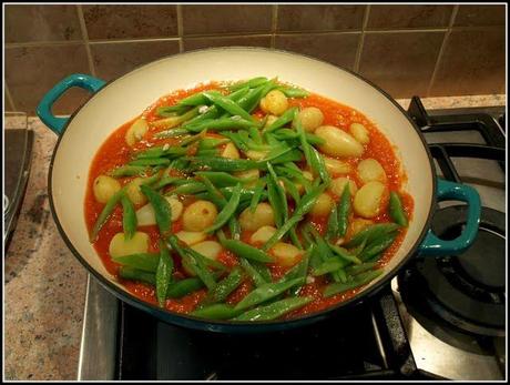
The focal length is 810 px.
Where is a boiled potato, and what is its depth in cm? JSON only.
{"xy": [150, 214], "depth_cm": 64.5}
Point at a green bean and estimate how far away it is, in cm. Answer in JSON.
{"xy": [274, 310], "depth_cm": 58.7}
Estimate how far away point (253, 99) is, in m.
0.72
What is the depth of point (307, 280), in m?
0.61
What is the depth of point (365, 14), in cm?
77.1
